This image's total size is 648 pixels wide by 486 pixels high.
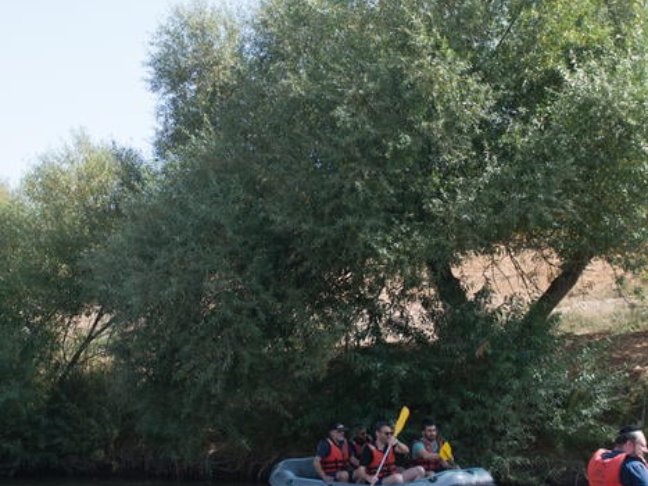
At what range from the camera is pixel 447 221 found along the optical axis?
57.2ft

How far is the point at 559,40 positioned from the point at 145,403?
28.5 feet

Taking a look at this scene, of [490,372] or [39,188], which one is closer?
[490,372]

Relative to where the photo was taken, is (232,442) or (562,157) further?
(232,442)

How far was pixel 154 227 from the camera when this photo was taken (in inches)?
746

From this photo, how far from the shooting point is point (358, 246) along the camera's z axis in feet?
58.7

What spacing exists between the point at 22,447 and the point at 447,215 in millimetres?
9391

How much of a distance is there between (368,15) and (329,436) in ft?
21.2

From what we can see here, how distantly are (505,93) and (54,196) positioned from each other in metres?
9.81

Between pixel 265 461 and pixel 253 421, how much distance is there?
98 cm

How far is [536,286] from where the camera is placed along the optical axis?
67.8 feet

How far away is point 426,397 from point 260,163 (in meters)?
4.49

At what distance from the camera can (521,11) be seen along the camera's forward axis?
18821mm

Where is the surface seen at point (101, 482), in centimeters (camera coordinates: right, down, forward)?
(-399, 430, 2163)

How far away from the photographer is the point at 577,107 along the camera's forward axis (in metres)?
17.4

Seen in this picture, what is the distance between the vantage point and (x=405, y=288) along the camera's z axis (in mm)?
18958

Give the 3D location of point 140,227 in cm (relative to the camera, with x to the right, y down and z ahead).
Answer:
(-291, -25, 1905)

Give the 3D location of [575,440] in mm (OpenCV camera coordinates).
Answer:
(3774, 2985, 18714)

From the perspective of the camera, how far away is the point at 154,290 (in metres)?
18.3

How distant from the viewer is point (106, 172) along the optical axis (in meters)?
24.0
